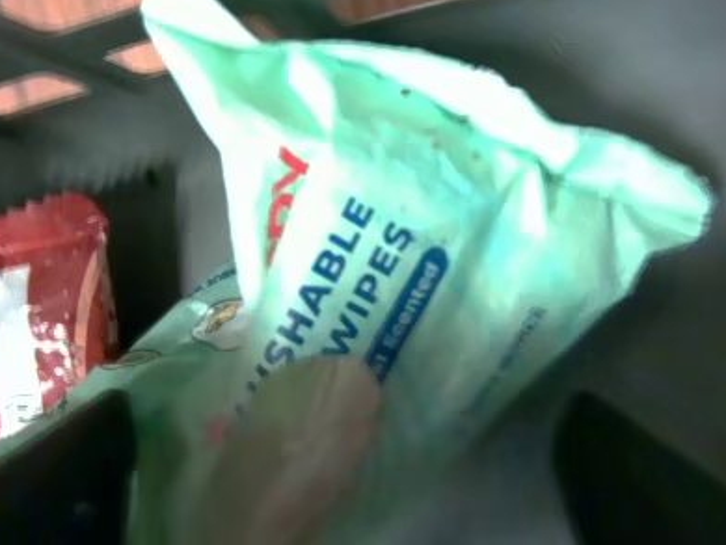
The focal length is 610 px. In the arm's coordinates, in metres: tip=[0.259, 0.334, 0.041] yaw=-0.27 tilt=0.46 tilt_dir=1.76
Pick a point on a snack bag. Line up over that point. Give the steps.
Snack bag: pixel (2, 324)
Going straight down, the gripper lands at: (338, 425)
Gap right in the image ≈ -0.063 m
Gap up in the image ≈ 0.012 m
Image right, in the arm's axes = (cos(yaw), sin(yaw)) = (cos(-0.27), sin(-0.27)) = (0.964, -0.267)
Image up, in the arm's axes = (-sin(yaw), cos(yaw)) = (0.267, 0.964)
Move = gap right × image right + gap up × image up = -0.063 × (0.964, -0.267) + 0.012 × (0.267, 0.964) = (-0.058, 0.028) m
Goal = tip + move = (0.259, 0.334) + (-0.058, 0.028) = (0.201, 0.362) m
Distance to move = √((-0.058)² + 0.028²) = 0.064 m
Lined up before the move (within 0.02 m)? 0.064 ≥ 0.02, so no
